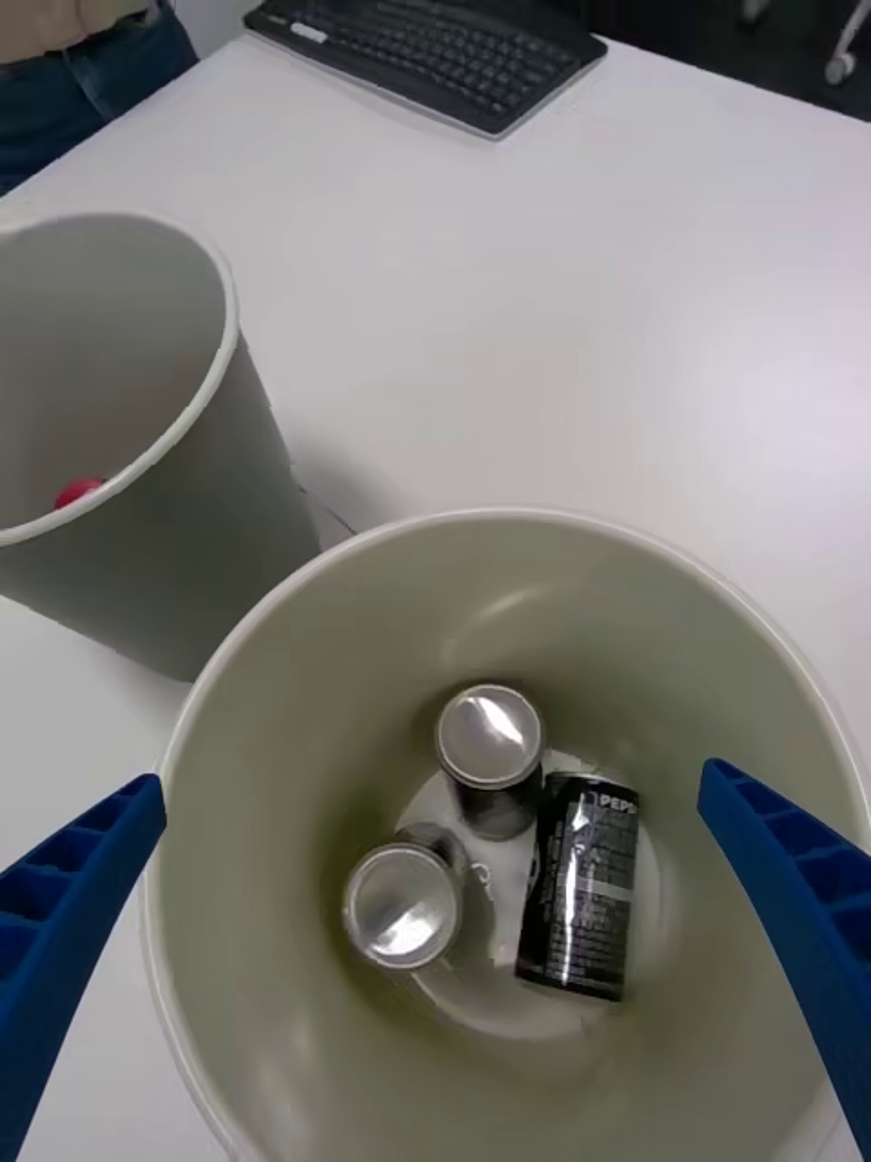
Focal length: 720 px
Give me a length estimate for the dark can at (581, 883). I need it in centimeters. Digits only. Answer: 9.9
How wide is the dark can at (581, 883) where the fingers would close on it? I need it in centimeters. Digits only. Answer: 5.0
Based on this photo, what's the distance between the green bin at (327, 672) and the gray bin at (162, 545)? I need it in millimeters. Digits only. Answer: 103
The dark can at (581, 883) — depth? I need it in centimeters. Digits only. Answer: 34.6
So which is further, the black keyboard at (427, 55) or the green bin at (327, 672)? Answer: black keyboard
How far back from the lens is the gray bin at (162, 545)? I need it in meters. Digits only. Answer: 0.324
